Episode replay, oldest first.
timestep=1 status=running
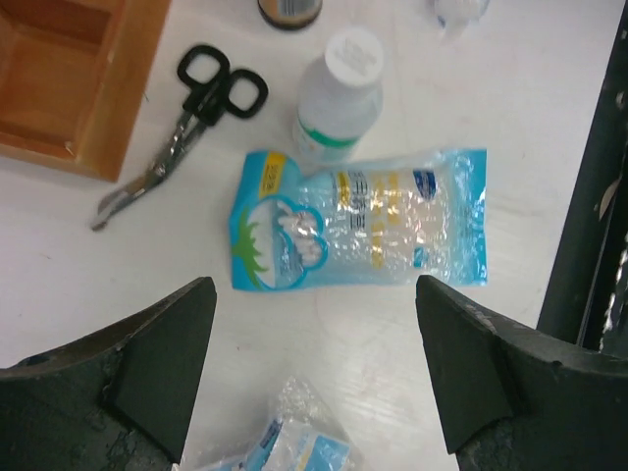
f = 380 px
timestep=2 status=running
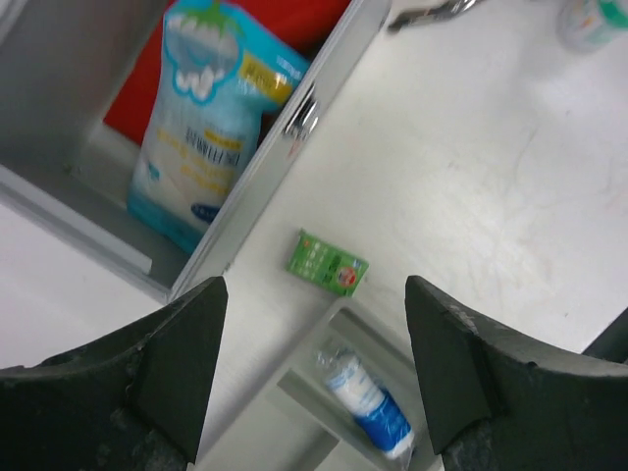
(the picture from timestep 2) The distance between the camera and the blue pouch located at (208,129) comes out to twenty-four centimetres.
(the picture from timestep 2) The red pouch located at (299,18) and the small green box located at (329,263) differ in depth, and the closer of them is the red pouch.
